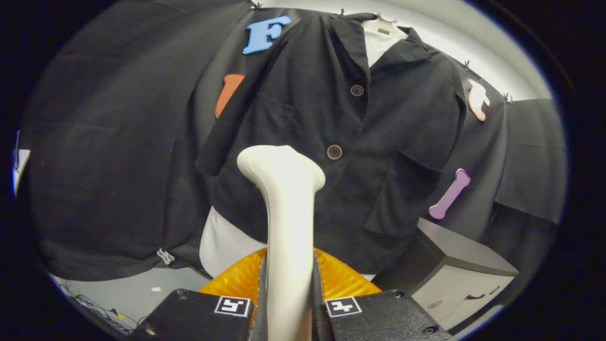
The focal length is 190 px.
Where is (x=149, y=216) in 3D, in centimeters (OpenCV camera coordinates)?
(-76.4, 26.4, 66.7)

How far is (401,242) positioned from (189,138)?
0.955 metres

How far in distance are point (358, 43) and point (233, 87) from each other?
27.68 inches

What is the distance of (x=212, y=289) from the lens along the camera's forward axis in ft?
0.230

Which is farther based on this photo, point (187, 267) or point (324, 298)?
point (187, 267)

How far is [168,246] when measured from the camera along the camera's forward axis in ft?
2.646

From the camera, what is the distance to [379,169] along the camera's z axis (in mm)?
275

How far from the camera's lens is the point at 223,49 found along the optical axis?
71.0 cm

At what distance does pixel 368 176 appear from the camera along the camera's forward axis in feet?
0.909

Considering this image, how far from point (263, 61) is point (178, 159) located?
2.462ft

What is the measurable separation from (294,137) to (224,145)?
0.417ft

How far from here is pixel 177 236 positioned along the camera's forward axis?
827 millimetres

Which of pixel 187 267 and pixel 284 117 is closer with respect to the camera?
pixel 284 117

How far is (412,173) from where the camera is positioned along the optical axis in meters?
0.264

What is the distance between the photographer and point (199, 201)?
843mm

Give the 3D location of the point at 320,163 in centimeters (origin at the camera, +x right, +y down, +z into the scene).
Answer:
(2.6, -1.2, 27.9)

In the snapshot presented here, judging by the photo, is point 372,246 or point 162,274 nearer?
point 372,246

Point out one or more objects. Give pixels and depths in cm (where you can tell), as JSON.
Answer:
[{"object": "orange ribbed dome", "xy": [334, 279], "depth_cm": 8.9}, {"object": "black short-sleeved button-front shirt", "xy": [346, 154], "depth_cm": 27.6}, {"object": "white plastic garment steamer", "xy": [288, 218], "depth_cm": 12.5}, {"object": "grey box", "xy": [462, 270]}]
